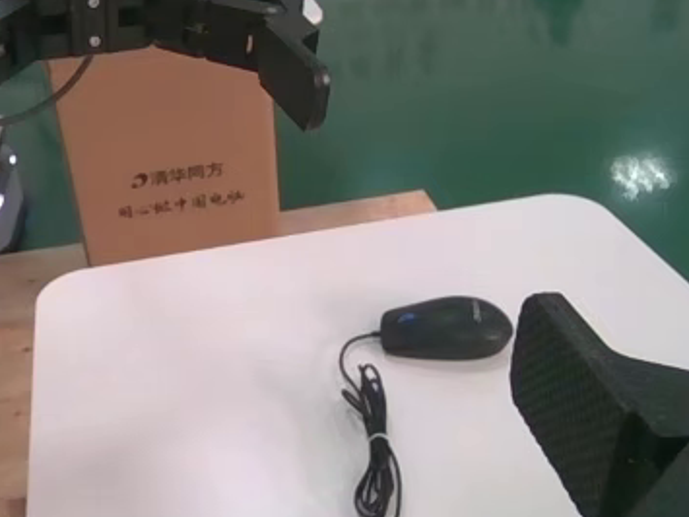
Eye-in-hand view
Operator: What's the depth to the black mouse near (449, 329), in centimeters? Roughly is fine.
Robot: 74cm
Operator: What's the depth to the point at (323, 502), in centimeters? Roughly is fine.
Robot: 61cm
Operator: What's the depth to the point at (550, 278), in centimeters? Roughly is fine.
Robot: 83cm
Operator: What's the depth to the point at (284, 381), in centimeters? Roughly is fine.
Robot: 71cm
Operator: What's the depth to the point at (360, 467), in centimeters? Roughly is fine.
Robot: 63cm
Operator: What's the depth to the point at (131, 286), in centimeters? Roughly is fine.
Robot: 82cm
